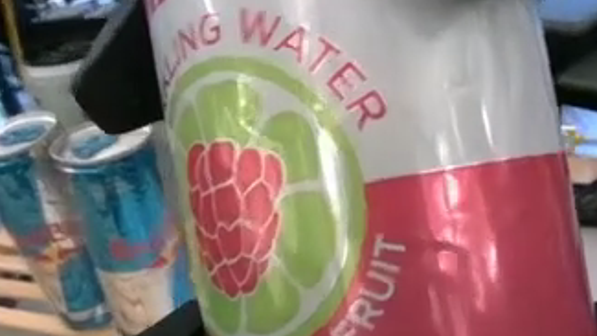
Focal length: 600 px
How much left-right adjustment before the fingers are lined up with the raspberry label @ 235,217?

2.2 centimetres left

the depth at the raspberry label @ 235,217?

7.9 centimetres

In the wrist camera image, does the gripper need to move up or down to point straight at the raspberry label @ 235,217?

up

